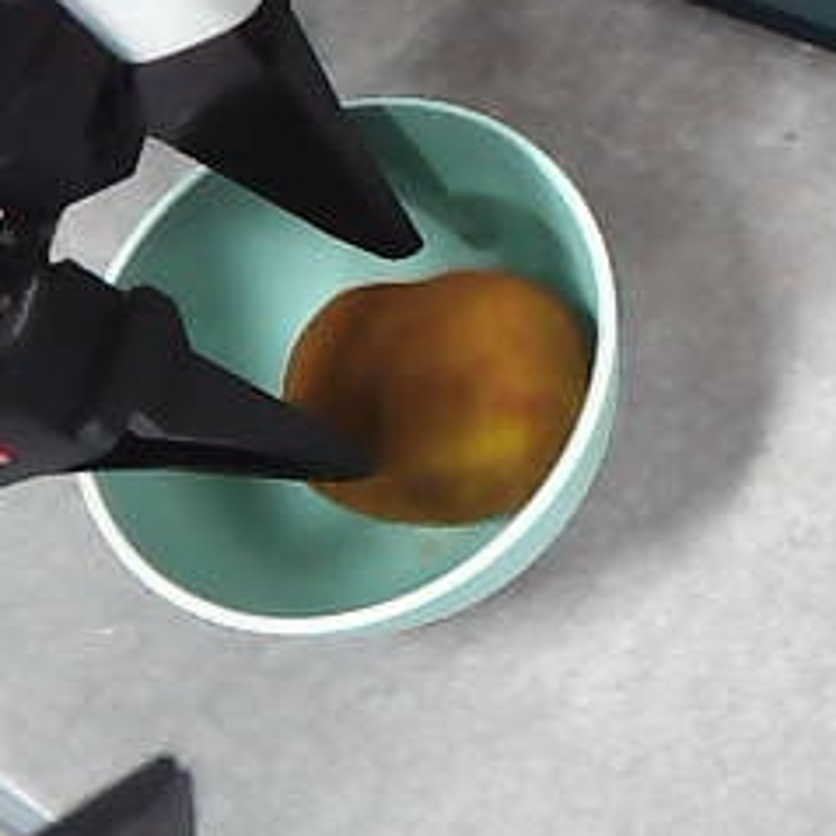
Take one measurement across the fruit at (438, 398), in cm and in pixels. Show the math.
Actual span ~ 5.5 cm
Endpoints: (438, 274), (438, 526)
Span in pixels = 526 - 274 = 252 px
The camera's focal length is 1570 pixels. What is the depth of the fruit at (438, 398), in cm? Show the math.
Depth = focal length * actual span / span in pixels = 1570 * 5.5 / 252 = 34.3 cm
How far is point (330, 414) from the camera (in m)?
0.34
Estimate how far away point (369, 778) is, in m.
0.35
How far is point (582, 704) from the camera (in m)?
0.34
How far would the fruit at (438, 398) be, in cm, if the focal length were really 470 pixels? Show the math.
Depth = focal length * actual span / span in pixels = 470 * 5.5 / 252 = 10.3 cm
